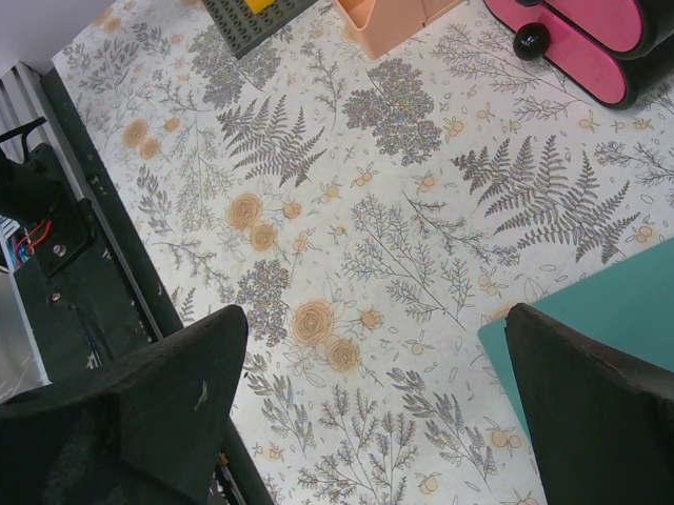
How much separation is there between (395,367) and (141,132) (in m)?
0.433

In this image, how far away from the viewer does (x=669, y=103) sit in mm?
345

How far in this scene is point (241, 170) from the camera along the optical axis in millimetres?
498

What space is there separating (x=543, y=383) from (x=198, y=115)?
0.530 m

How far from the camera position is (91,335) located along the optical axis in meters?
0.498

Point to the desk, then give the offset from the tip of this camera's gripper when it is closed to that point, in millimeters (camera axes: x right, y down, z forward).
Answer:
[350, 190], offset (0, -79, 288)

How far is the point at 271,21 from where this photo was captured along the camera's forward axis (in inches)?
21.69

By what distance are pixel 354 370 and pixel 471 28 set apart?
1.145 ft

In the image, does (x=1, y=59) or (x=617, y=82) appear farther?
(x=1, y=59)

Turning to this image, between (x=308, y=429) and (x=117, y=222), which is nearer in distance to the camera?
(x=308, y=429)

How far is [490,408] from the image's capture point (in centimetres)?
32.5

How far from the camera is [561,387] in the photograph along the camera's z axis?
0.099 metres

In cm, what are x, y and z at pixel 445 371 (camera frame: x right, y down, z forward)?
(8.5, 9.3, 34.7)

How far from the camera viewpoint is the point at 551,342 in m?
0.106

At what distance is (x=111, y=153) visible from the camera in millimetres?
592

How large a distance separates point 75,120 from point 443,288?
0.575 metres

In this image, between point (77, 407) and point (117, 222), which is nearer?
point (77, 407)

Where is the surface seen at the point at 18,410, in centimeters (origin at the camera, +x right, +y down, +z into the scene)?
(-4.4, 2.2, 6.6)
